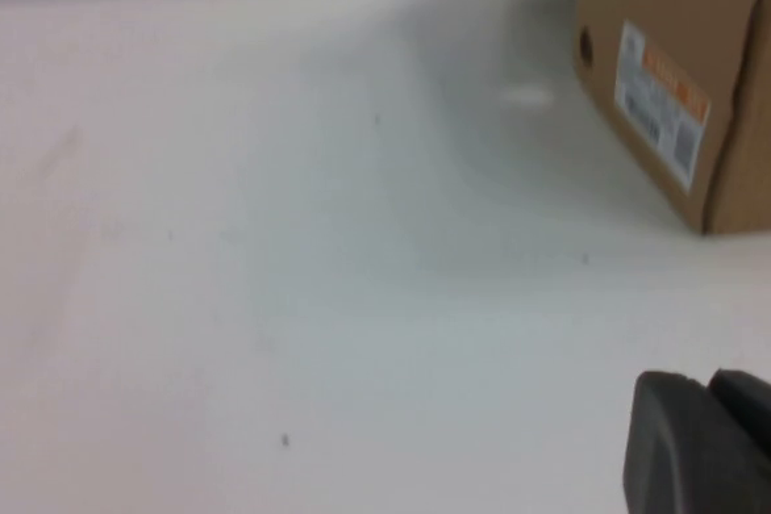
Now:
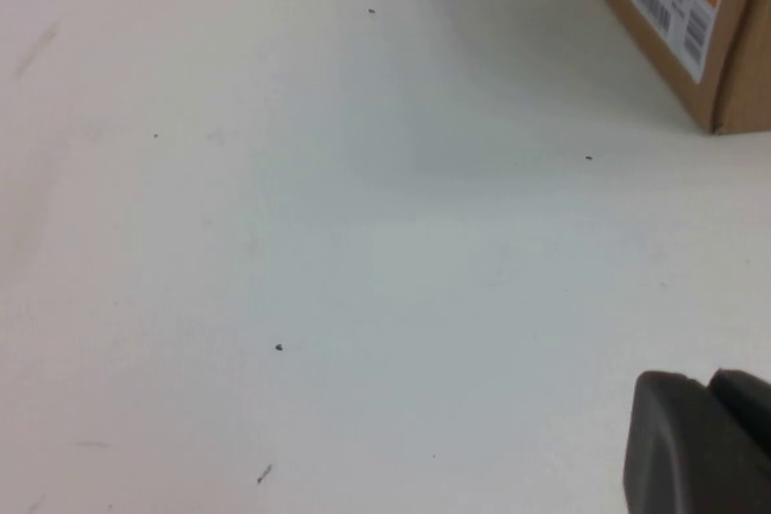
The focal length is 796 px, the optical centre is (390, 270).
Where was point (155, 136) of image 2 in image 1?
[171, 237]
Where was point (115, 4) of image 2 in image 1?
[134, 110]
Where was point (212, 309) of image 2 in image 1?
[223, 409]
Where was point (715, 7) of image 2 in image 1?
[701, 124]
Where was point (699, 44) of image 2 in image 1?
[688, 156]
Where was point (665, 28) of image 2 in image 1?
[655, 139]
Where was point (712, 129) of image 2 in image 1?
[703, 236]
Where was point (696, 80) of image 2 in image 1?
[686, 189]
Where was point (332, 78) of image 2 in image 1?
[340, 182]
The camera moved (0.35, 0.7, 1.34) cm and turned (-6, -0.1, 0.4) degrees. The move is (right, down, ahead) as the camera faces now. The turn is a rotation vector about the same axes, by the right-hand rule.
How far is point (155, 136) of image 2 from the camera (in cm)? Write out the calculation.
Same point in image 1: (171, 237)
Lens distortion: small
Without the rotation = (171, 237) rotated by (6, 0.1, -0.4) degrees = (170, 154)
Shift in y = 154 − 136 = 18 px
Pixels from centre = 154 − 270 = -116 px
Depth = (focal length × move down − pixels from centre × move ahead) ÷ shift = (796 × 0.7 − (-116) × 1.34) ÷ 18 = (557.2 − (-155.44)) ÷ 18 = 712.64 ÷ 18 = 39.6 cm
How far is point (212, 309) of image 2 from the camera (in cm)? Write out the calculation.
Same point in image 1: (223, 409)
Lens distortion: small
Without the rotation = (223, 409) rotated by (6, 0.1, -0.4) degrees = (227, 325)
Shift in y = 325 − 309 = 16 px
Pixels from centre = 325 − 270 = 55 px
Depth = (focal length × move down − pixels from centre × move ahead) ÷ shift = (796 × 0.7 − 55 × 1.34) ÷ 16 = (557.2 − 73.7) ÷ 16 = 483.5 ÷ 16 = 30.2 cm
